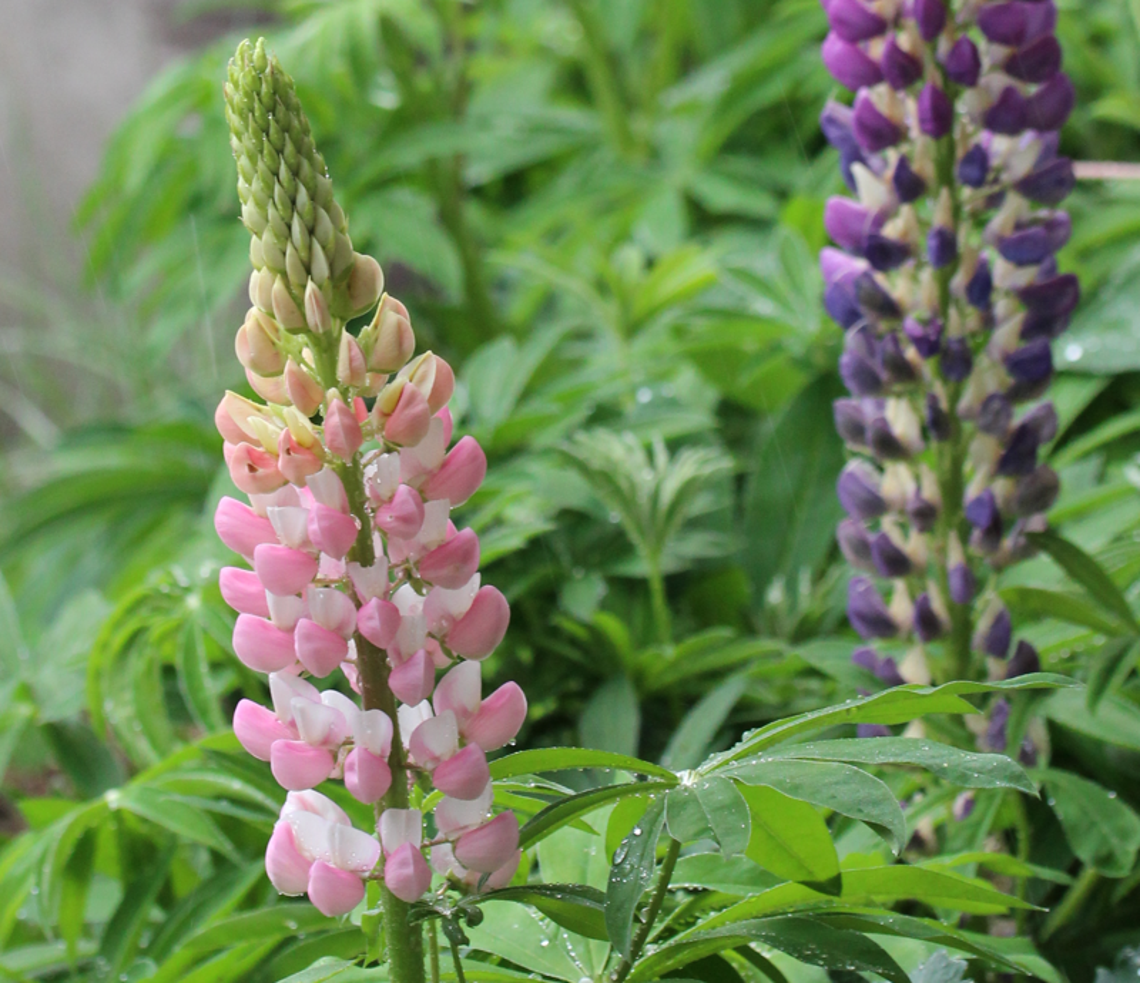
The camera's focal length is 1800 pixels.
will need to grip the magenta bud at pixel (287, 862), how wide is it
1 cm
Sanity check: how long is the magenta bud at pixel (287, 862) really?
2 cm
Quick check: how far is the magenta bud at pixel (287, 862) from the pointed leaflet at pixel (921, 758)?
16 cm
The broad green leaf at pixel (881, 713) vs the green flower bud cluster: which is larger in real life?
the broad green leaf
